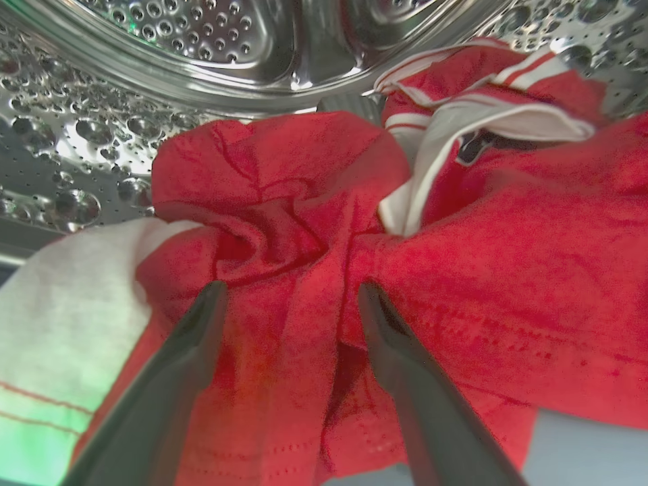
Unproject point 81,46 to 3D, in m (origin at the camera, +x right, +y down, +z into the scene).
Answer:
(-0.209, -0.171, 0.267)

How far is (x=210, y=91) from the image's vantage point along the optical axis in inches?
12.54

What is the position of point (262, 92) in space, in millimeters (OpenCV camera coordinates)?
(-61, -151, 332)

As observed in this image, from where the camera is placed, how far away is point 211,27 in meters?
0.294

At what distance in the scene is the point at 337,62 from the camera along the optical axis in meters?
0.330

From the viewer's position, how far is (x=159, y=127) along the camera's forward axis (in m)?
0.273

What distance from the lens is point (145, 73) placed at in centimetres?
29.5

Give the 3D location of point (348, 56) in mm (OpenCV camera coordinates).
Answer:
(24, -182, 328)

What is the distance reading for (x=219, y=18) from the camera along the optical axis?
0.291 m

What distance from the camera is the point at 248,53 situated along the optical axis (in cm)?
31.4

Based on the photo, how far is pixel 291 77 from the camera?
0.334 m

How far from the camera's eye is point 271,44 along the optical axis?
0.311m
